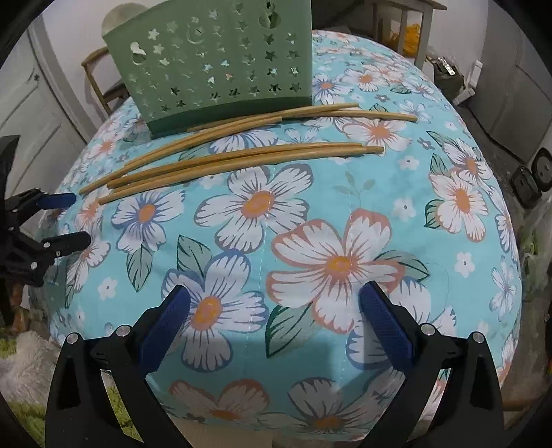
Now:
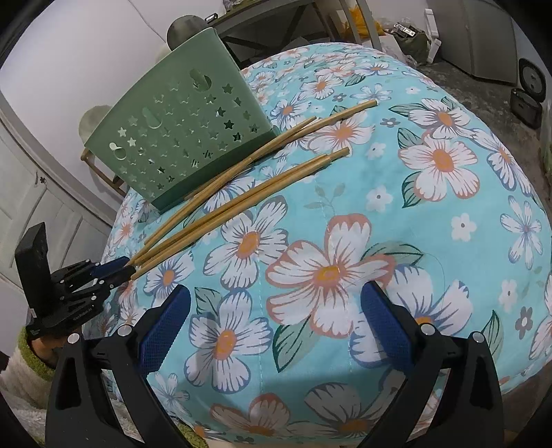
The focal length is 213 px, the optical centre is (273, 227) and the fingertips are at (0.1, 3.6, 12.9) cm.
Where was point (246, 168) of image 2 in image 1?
[270, 123]
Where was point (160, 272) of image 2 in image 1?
[138, 204]
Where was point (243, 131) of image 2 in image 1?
[283, 85]
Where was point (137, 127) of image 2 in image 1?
[173, 35]
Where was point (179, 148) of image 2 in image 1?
[206, 74]
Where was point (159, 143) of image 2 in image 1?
[188, 61]
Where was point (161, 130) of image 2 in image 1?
[198, 47]
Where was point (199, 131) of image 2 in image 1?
[238, 66]
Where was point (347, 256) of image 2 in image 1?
[362, 253]
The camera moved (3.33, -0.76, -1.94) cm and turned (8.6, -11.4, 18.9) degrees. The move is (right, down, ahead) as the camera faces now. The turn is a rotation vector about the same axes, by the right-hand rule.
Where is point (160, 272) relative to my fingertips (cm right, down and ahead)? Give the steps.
Match in image 1: (138, 204)
Lens distortion: too large to triangulate
Depth by eye ≈ 17.8 cm
Right of the camera ≈ -10.7 cm
Down from the camera ≈ 4.3 cm
Offset = (right, down, depth) − fingertips = (-10.7, 4.3, 17.8) − (0.1, 3.6, 12.9) = (-10.8, 0.7, 4.9) cm
Between the fingers? no
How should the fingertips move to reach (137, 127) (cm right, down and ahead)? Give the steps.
Match in image 1: (173, 35)
Lens distortion: too large to triangulate
Depth by eye ≈ 16.1 cm
Right of the camera ≈ -13.4 cm
Down from the camera ≈ -9.9 cm
Offset = (right, down, depth) − fingertips = (-13.4, -9.9, 16.1) − (0.1, 3.6, 12.9) = (-13.5, -13.5, 3.2) cm
Between the fingers? no
